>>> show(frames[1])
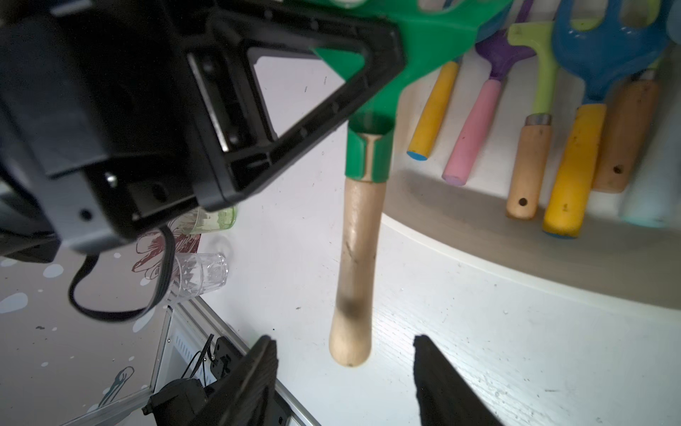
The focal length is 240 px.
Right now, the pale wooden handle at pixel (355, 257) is 3.3 cm from the gripper tips.
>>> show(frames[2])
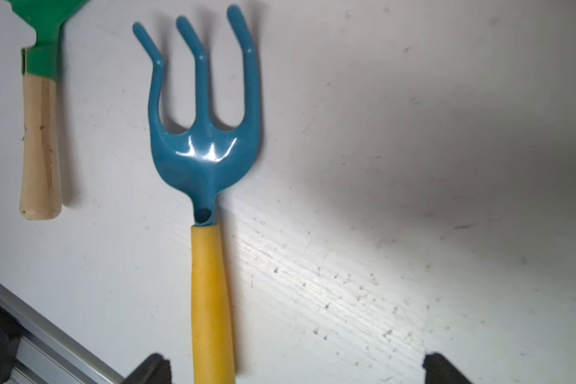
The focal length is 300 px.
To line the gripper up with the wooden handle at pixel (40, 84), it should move 16.7 cm to the left and 6.1 cm up.
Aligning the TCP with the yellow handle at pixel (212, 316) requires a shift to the left.
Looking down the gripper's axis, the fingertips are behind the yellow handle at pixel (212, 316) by 7.0 cm.
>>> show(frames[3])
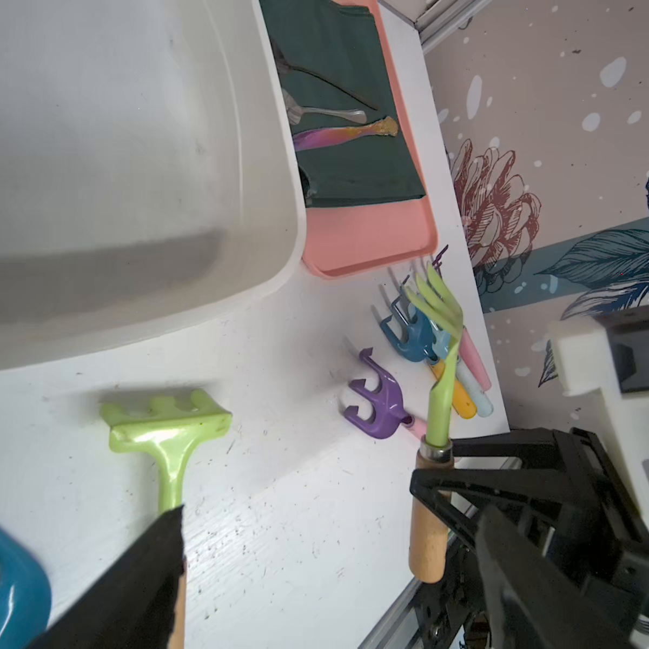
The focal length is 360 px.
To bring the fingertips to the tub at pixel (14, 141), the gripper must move 18.7 cm to the left, 7.8 cm up and 17.3 cm forward.
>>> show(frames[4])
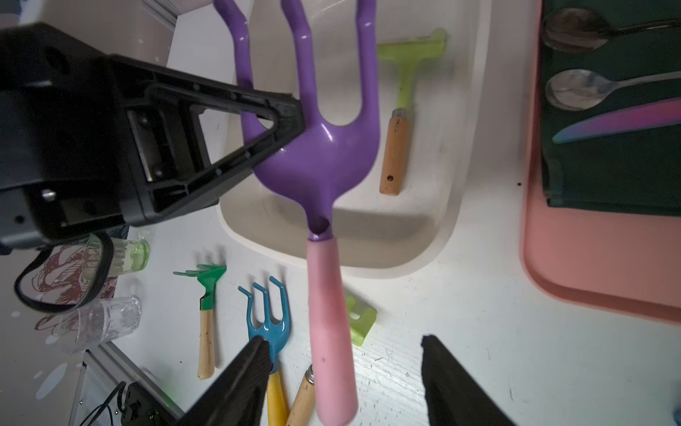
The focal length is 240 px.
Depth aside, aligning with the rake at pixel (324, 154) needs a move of 1.0 cm to the left and 5.6 cm up.
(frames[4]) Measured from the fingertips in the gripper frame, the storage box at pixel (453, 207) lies 8.2 cm to the right, 1.1 cm up and 9.8 cm forward.
